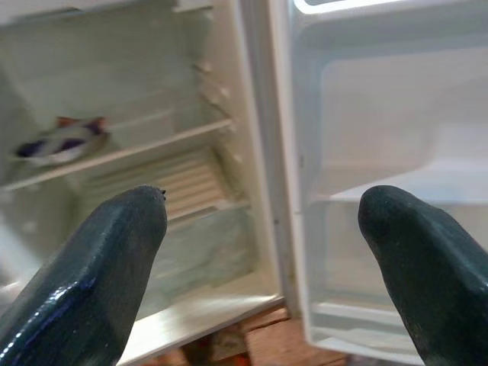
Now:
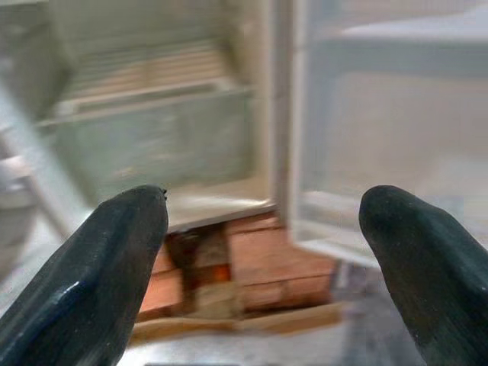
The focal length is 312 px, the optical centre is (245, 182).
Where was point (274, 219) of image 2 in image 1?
[285, 310]
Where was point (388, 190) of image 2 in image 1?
on the gripper
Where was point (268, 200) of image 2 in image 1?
[276, 294]
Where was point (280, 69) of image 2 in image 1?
[275, 200]
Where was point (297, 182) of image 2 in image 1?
[306, 298]
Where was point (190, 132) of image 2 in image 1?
[196, 246]
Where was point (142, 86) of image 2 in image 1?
hidden
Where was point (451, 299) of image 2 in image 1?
on the gripper
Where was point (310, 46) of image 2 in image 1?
[305, 209]
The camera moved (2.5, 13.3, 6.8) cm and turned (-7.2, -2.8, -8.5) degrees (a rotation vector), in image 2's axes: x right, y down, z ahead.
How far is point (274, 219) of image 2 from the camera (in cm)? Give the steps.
Match in image 1: (285, 310)
Lens distortion: small
Without the rotation = (285, 310) rotated by (7.2, 2.8, 8.5) degrees = (283, 272)
Shift in y = 272 - 219 = 53 px
Pixels from centre = 272 - 182 = 90 px
Depth = (focal length × move down - pixels from centre × move ahead) / shift = (312 × 13.3 - 90 × 6.8) / 53 = (4149.6 - 612) / 53 = 3537.6 / 53 = 66.7 cm
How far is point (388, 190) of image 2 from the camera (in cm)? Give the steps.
Match in image 1: it moves with the camera, so can't triangulate
Depth by eye ≈ 9.1 cm
